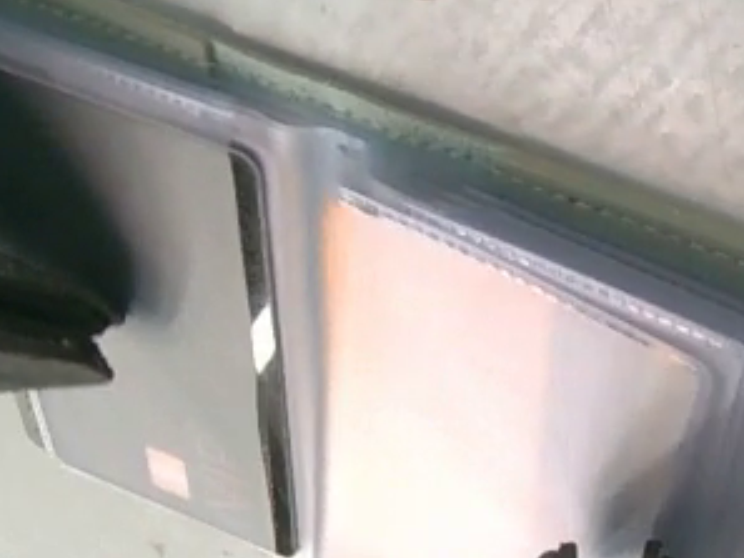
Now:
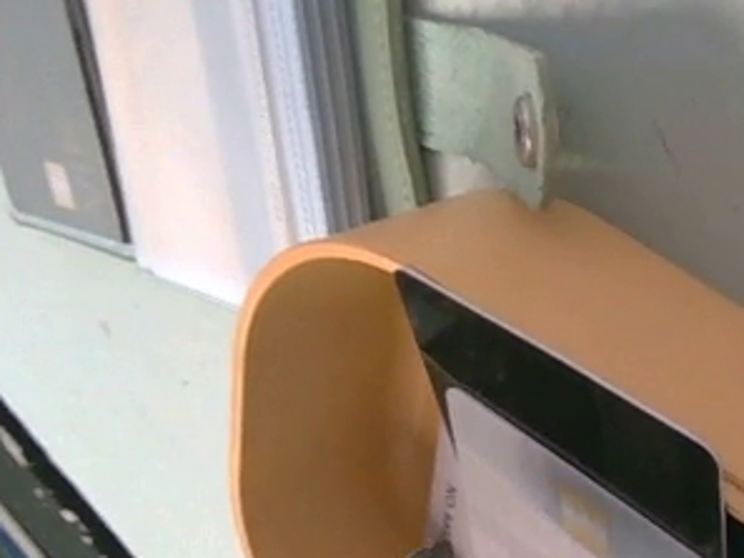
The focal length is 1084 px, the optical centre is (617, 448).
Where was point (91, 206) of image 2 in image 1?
[222, 507]
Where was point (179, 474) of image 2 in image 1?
out of view
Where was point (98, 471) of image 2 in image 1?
out of view
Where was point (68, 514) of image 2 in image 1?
out of view
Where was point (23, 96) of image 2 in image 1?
[126, 386]
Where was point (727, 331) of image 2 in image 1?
out of view
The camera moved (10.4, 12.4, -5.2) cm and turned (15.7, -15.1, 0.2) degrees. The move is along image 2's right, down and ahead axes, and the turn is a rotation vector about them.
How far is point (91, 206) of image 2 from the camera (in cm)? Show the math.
In image 1: (222, 507)
Lens distortion: small
Without the rotation = (222, 507) rotated by (-15.7, 15.1, -0.2) degrees = (514, 807)
Parallax in y = 807 - 206 = 601 px
Pixels from centre = 807 - 448 = 359 px
Depth = (focal length * move down - pixels from centre * move ahead) / parallax = (1084 * 12.4 - 359 * (-5.2)) / 601 = (13441.6 - (-1866.8)) / 601 = 15308.4 / 601 = 25.5 cm
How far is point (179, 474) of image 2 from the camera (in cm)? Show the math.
In image 1: out of view, so can't triangulate
Estimated depth ~ 30.8 cm
